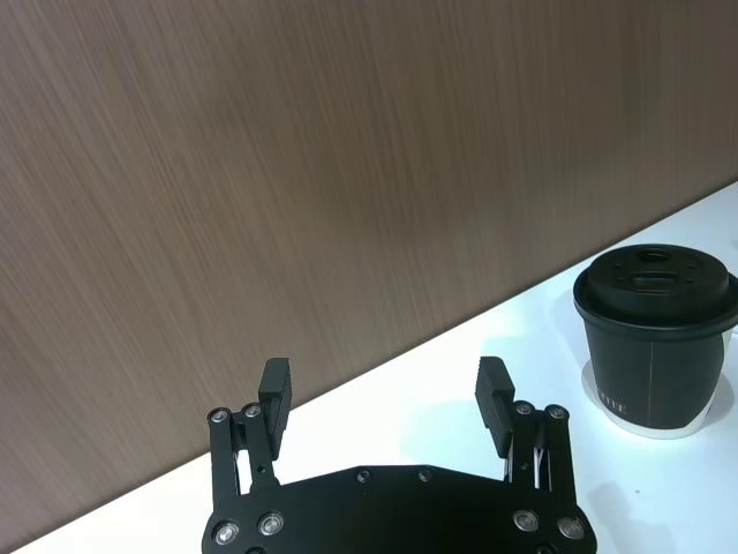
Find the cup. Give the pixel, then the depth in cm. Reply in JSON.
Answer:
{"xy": [659, 335], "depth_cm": 24.2}

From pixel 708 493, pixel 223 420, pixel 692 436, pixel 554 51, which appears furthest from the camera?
pixel 554 51

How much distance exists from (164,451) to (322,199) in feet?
0.817

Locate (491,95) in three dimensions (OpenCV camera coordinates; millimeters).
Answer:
(112, -166, 409)

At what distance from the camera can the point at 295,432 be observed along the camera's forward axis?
391mm

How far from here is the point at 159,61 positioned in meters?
0.295

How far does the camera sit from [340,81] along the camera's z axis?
348 millimetres

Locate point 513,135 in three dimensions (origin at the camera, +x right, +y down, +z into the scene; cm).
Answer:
(13.9, -13.7, 43.3)

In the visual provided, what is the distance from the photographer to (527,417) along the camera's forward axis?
0.150 meters

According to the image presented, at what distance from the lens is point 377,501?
0.117 metres

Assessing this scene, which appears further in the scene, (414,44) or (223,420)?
(414,44)

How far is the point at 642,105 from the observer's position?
0.491 m

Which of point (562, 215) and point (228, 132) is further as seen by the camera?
point (562, 215)

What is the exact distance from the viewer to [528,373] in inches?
14.85

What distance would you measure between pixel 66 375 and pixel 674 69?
0.653 meters

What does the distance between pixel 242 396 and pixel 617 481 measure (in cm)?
28.7

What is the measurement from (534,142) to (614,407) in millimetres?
266

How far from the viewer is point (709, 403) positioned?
279 millimetres
